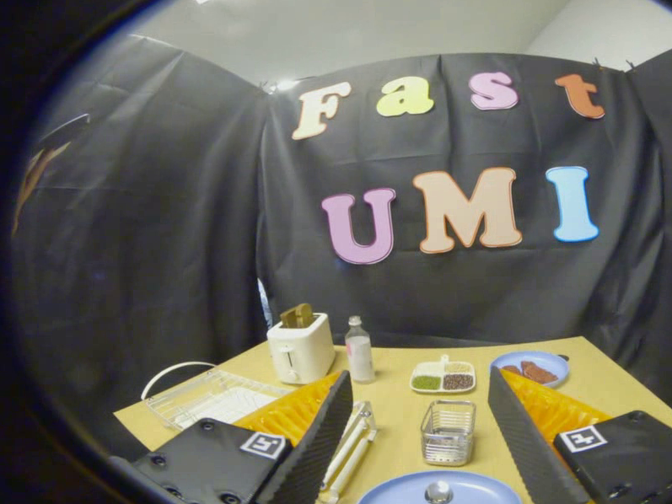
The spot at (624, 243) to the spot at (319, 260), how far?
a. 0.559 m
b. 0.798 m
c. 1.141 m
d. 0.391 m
c
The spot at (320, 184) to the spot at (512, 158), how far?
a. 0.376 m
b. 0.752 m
b
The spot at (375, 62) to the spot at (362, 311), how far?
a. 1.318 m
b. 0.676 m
a
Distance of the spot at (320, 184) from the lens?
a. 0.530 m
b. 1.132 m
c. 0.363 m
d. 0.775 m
b
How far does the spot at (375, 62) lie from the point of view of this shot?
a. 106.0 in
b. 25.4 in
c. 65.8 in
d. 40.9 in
d
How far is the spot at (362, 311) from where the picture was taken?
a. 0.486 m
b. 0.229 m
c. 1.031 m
c
